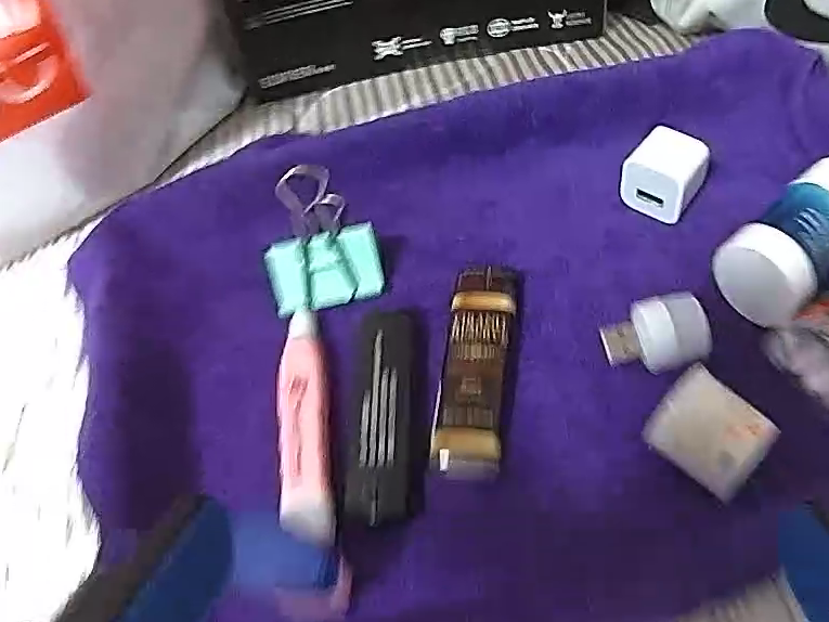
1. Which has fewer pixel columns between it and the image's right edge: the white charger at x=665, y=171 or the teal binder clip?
the white charger
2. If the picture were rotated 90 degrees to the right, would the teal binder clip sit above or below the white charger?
above
